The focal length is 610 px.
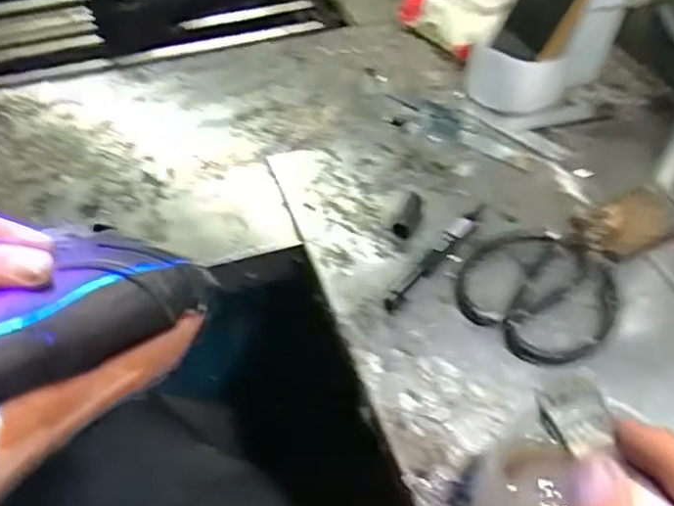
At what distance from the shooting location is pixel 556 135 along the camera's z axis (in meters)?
0.567

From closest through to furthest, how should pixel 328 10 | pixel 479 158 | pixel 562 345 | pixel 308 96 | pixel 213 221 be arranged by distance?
1. pixel 562 345
2. pixel 213 221
3. pixel 479 158
4. pixel 308 96
5. pixel 328 10

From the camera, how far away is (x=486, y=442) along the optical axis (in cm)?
36.9

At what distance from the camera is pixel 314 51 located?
2.234 ft

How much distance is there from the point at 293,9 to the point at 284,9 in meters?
0.019

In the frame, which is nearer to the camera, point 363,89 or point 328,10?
point 363,89

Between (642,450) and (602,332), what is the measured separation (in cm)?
24.0

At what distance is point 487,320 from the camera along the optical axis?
1.387ft

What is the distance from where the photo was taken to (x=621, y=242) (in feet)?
1.517

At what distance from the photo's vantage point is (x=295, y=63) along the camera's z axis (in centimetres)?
65.3

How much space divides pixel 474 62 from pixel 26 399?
0.523 metres

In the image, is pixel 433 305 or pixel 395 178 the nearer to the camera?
pixel 433 305

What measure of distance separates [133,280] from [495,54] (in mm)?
431

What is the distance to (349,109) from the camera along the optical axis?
1.963 ft

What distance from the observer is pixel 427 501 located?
0.347m

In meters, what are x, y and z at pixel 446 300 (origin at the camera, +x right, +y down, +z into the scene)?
(0.078, 0.034, 0.440)

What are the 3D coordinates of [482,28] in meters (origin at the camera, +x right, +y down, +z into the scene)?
(0.148, -0.229, 0.635)

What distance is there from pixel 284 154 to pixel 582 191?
255mm

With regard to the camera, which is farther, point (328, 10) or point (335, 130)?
point (328, 10)

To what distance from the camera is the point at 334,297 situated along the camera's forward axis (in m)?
0.438

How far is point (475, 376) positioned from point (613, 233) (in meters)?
0.160

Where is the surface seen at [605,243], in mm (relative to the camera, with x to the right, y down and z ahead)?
(195, -7, 457)

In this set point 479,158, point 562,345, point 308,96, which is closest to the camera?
point 562,345
